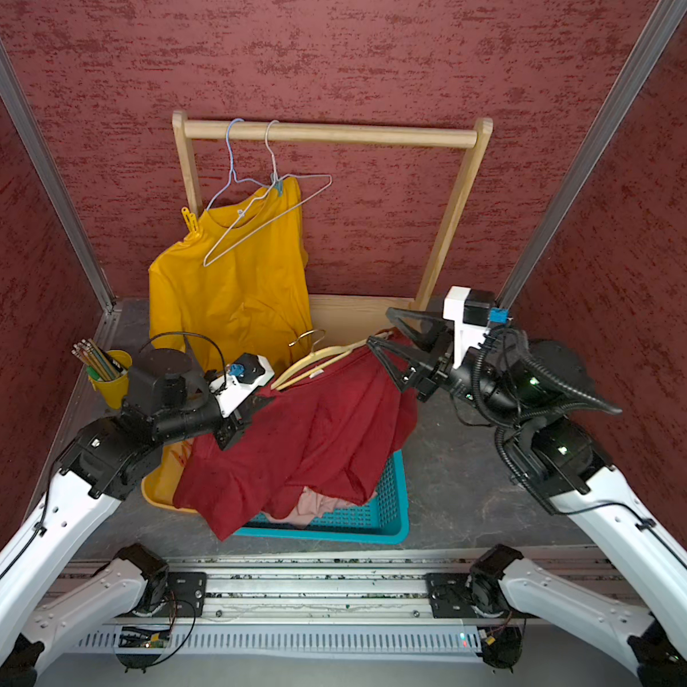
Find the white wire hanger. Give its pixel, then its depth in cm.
(293, 206), 91.7 cm
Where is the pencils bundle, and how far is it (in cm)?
(90, 352), 89.5 cm
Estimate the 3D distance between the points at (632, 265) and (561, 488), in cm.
61.2
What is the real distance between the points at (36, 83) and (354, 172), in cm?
67.0
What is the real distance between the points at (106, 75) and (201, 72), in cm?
18.5
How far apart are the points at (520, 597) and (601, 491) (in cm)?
27.8
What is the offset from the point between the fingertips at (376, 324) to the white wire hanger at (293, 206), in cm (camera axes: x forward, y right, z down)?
37.0, -10.6, -27.5
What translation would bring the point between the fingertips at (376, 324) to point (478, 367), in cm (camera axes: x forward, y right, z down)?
-5.1, 11.0, 5.3
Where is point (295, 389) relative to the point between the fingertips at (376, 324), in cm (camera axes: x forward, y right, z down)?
10.2, -10.6, 9.7
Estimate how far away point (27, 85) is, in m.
0.817
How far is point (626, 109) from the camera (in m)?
0.822
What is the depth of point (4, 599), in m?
0.389
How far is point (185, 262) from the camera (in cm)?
76.7
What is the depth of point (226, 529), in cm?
72.3
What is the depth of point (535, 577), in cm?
60.9
